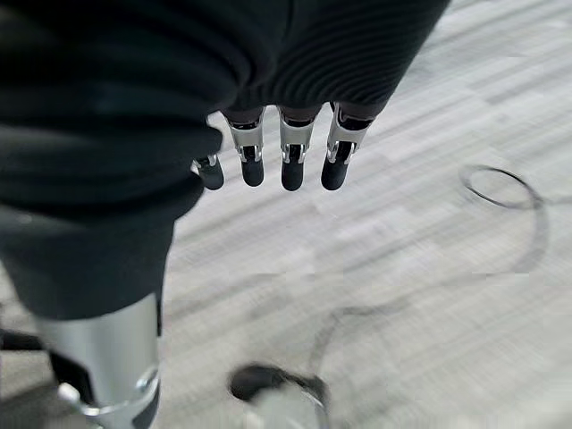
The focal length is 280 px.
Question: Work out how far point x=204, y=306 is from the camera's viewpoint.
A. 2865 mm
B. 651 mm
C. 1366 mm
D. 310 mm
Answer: B

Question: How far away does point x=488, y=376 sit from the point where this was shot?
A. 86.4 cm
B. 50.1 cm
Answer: B

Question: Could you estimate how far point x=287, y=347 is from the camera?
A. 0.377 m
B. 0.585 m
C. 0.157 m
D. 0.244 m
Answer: B

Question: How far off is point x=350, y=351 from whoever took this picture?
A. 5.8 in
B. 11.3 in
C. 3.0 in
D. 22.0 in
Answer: D

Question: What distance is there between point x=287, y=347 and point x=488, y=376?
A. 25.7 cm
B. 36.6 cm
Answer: B

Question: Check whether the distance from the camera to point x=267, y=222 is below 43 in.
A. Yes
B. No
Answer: A

